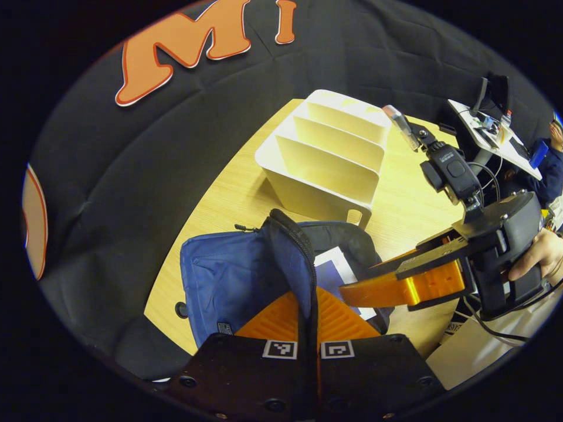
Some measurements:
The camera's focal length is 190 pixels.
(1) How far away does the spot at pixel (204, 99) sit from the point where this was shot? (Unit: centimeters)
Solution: The spot at pixel (204, 99) sits about 37.5 cm away.
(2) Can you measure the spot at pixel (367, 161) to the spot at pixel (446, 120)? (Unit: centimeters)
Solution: Roughly 96.0 cm.
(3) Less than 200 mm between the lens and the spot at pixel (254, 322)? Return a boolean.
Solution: True
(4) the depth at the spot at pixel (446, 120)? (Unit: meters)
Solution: About 0.678 m from the camera.
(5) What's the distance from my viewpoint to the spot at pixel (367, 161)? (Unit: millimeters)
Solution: The camera is 410 mm from the spot at pixel (367, 161).
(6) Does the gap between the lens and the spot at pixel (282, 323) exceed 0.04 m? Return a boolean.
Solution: True
